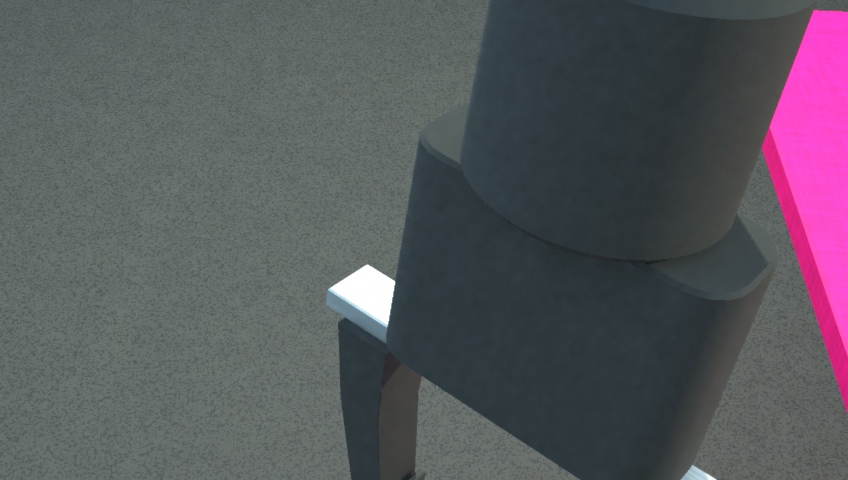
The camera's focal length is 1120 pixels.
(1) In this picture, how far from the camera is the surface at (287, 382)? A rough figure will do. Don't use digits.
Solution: one hundred eighty-two centimetres
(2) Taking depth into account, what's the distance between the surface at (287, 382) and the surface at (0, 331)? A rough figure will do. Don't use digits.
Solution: fifty-one centimetres
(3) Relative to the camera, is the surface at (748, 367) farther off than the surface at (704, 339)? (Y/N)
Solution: Y
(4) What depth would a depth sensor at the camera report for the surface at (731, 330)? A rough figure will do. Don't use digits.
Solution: twenty-one centimetres
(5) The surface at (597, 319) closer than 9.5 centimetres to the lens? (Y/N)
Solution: N
